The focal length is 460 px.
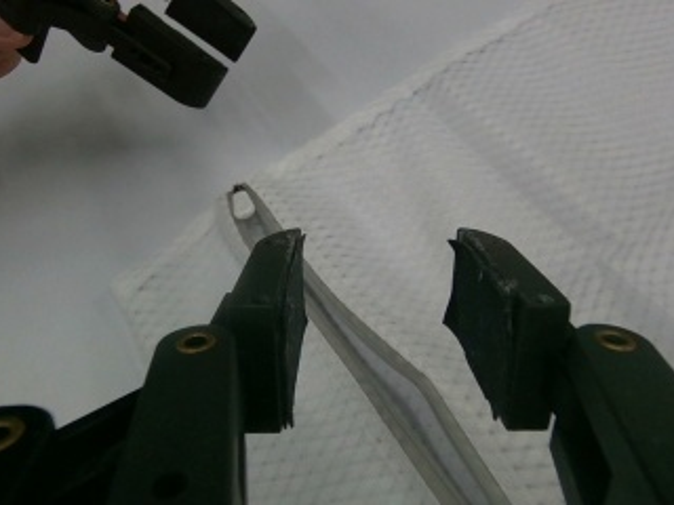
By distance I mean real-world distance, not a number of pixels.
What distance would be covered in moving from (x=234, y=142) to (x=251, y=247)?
0.07 meters

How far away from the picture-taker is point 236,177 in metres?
0.26

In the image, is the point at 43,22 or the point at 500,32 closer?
the point at 43,22

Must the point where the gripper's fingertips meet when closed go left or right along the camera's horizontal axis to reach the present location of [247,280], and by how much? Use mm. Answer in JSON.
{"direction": "left", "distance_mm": 29}

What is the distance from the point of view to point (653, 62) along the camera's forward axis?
23.3 centimetres

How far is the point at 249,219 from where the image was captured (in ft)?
0.79

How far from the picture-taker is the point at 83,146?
0.29 meters

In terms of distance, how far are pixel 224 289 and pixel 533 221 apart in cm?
14.9

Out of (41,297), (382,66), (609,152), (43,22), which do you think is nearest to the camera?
(43,22)

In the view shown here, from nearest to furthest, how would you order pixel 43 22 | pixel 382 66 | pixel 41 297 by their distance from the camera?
pixel 43 22 → pixel 41 297 → pixel 382 66

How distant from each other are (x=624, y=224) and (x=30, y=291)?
0.974ft

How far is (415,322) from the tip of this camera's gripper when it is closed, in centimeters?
8.6

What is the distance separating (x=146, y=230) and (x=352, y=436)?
15.6 centimetres

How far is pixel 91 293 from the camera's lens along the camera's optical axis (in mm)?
240

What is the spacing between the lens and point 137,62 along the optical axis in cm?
19.9

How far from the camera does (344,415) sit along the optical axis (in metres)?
0.18

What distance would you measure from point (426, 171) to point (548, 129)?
0.212 ft

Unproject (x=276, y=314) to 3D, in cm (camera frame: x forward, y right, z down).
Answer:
(7.6, -1.0, 1.0)

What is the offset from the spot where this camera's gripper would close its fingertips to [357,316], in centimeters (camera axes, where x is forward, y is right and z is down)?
(8.9, -0.4, 2.0)

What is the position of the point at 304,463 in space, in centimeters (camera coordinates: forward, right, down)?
(17.9, -1.3, 8.3)

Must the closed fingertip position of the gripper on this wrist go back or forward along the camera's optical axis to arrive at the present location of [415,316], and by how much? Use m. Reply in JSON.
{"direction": "forward", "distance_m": 0.083}

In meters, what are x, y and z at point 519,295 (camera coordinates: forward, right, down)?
(0.075, 0.030, 0.007)

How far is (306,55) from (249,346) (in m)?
0.26

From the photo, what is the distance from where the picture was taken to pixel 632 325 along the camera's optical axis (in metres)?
0.18

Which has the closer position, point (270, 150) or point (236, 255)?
point (236, 255)

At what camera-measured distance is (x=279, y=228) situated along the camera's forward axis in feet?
0.76

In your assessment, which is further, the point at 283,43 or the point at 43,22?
the point at 283,43
